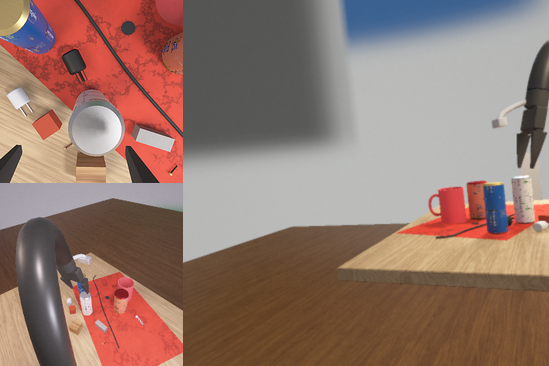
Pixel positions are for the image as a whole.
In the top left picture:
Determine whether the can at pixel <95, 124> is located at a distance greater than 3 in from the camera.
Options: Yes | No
Yes
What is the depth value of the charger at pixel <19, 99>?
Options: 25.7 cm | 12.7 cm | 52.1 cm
25.7 cm
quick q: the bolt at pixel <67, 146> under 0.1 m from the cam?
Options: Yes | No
No
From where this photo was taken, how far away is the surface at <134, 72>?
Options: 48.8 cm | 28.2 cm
28.2 cm
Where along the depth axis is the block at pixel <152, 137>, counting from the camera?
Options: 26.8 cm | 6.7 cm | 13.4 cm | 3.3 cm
26.8 cm
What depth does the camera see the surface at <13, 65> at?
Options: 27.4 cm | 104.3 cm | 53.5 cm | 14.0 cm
27.4 cm
